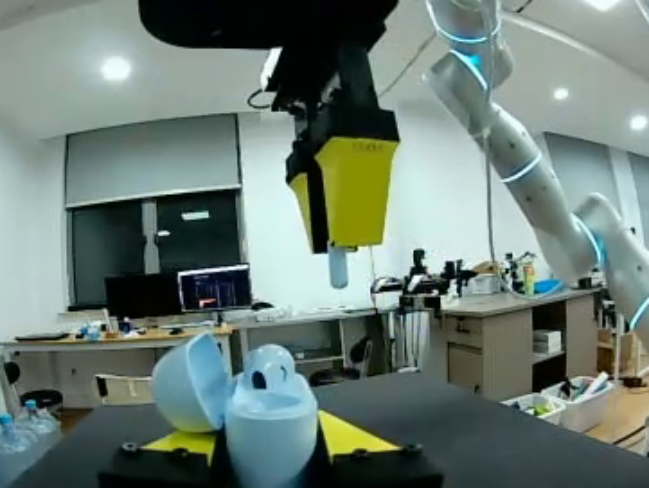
| range to the point at <53, 391> | 5.8 feet |
| the point at <177, 253> range from camera | 9.8 feet |
| depth to the point at <265, 134> | 10.4 feet |
| the point at <425, 168> z-depth | 10.6 feet |
| est. distance the case @ <270, 434> to the point at <36, 362> | 10.7 feet |
| proximity winner the case @ <270, 434> vs the point at <36, 362> | The case @ <270, 434> |
| the point at <44, 188> z-depth | 8.7 feet |
